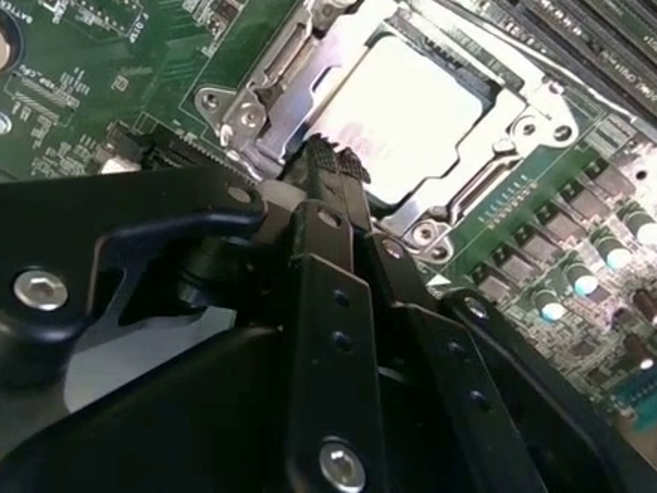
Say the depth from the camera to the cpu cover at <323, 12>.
Its depth is about 161mm.

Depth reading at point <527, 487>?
Roughly 75mm.

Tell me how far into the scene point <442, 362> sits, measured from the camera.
91mm, roughly.

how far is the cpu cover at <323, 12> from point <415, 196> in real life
It comes to 64mm.

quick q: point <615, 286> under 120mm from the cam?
no

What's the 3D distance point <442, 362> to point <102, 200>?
About 57mm.

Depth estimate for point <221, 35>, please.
I'd say 167mm.

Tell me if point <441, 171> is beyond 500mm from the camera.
no

